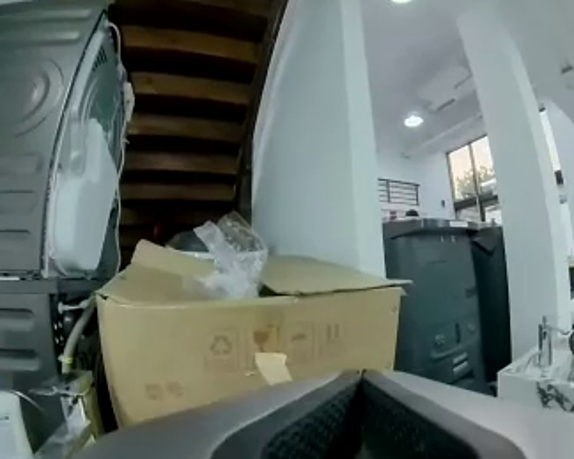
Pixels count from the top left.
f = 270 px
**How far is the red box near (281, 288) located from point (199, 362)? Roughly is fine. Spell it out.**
No red box visible

**i need the depth for point (238, 385)
Roughly is fine. Spell it out.**
Thirty-nine centimetres

**Point to a cardboard box.**
(252, 344)

